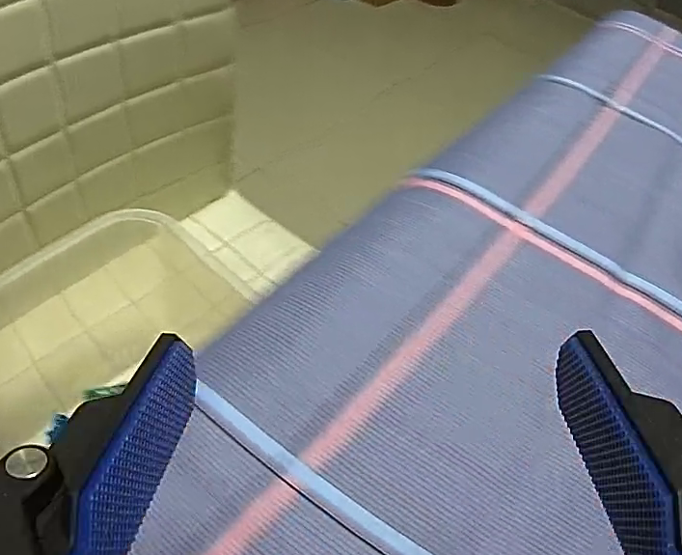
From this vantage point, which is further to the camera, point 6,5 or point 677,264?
point 6,5

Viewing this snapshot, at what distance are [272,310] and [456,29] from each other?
2.086m

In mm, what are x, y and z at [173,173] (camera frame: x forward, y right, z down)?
(627, -185, -111)

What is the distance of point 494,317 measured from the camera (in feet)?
0.820

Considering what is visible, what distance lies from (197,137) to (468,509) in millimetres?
519

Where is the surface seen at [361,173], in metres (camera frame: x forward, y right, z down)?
(1.477, 0.050, -0.261)

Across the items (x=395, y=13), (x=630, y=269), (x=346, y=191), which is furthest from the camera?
(x=395, y=13)

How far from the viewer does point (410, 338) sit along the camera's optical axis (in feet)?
0.786

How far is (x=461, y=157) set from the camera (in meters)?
0.324

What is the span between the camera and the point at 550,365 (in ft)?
0.773

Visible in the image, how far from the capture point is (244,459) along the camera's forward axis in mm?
200

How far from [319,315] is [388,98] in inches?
61.68

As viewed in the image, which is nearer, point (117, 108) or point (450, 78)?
point (117, 108)

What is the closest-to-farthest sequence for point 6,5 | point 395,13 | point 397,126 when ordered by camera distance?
point 6,5 → point 397,126 → point 395,13

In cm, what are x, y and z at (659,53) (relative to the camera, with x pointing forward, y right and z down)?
(45.3, 28.7, -19.5)

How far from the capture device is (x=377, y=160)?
1514 mm

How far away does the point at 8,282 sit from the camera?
0.406 m

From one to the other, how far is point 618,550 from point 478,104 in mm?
1707

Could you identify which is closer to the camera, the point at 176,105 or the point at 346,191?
the point at 176,105

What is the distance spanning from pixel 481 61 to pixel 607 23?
1.535 m

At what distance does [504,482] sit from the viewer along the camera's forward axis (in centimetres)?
20.1

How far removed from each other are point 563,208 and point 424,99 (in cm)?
150.4

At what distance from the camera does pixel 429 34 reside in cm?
200.8
